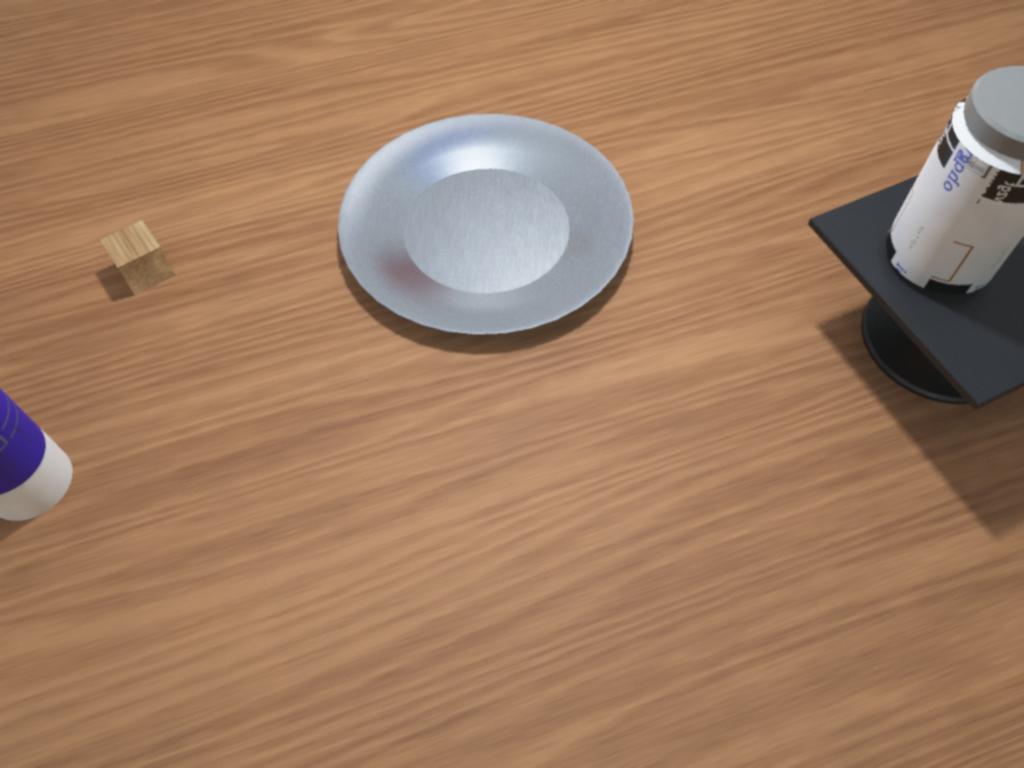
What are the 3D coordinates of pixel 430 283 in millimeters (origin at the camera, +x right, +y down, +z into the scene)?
(-67, -82, 690)

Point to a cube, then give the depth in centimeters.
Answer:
(138, 257), 66.9 centimeters

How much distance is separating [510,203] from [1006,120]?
1.279ft

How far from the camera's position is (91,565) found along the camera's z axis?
572 mm

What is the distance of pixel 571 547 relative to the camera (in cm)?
57.6

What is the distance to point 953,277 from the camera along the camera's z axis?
1.767ft

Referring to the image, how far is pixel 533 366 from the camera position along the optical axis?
2.144 ft

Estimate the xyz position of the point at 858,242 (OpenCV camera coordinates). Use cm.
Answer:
(24.0, -9.8, 58.4)

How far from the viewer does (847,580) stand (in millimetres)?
562

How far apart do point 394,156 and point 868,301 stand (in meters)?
0.420

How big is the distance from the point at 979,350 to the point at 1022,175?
119mm

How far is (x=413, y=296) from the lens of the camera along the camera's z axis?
0.674 metres

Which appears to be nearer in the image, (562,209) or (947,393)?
(947,393)

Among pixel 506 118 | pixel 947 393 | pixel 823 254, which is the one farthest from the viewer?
pixel 506 118

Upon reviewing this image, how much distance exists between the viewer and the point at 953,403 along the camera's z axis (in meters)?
0.629

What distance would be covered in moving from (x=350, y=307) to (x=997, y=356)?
0.465 metres

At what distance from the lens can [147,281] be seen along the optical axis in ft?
2.267

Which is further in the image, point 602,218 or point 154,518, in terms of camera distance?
point 602,218
